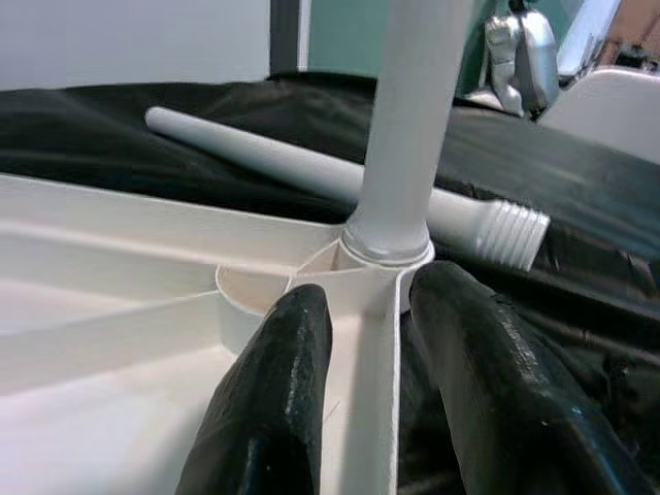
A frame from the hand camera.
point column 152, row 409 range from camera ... 0.151 metres
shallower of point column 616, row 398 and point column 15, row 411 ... point column 15, row 411
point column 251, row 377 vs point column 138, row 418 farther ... point column 138, row 418
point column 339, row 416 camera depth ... 0.153 metres
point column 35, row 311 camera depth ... 0.185 metres
